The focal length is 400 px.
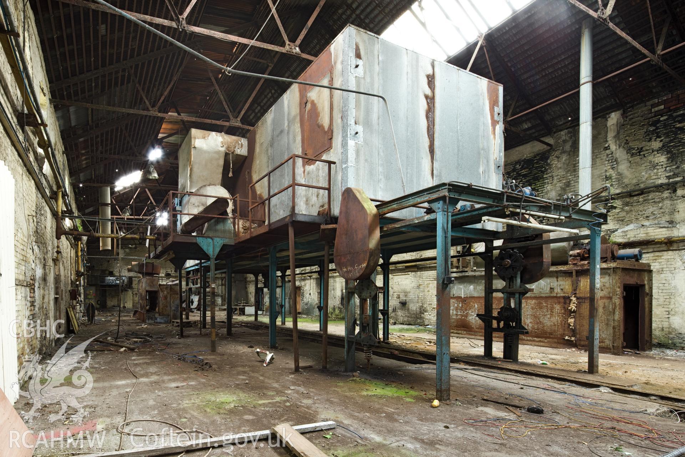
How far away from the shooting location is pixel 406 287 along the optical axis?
18.8m

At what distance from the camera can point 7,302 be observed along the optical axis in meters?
4.68

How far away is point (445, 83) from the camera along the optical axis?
868cm

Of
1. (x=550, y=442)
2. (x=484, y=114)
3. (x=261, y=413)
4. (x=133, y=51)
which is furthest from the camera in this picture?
(x=133, y=51)

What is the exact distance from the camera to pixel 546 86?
14.1 metres

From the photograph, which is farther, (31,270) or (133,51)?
(133,51)

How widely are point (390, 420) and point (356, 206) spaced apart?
319cm

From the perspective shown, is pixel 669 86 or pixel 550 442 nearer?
pixel 550 442

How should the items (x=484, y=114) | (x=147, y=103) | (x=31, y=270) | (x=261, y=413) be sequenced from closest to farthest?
(x=261, y=413) → (x=31, y=270) → (x=484, y=114) → (x=147, y=103)

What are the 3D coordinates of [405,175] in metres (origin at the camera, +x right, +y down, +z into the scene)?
(1.26, -1.07, 8.07)

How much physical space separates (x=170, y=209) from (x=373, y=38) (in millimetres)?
5991

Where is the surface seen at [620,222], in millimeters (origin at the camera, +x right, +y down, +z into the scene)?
(8838, -176, 12812)

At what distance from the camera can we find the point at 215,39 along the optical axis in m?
14.0

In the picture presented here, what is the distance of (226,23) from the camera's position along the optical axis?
1361cm

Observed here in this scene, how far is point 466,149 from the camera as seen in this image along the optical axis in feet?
29.3

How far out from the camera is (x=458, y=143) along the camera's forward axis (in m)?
8.81

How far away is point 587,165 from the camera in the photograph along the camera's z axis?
12.0 metres

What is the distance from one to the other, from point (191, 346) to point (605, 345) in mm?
10734

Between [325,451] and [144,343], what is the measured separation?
9.22 meters

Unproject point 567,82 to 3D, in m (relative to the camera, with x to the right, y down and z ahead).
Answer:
(7.62, -4.94, 13.62)

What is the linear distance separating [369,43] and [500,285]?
872 centimetres

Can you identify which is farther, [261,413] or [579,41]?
[579,41]

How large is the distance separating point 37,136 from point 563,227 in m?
10.5
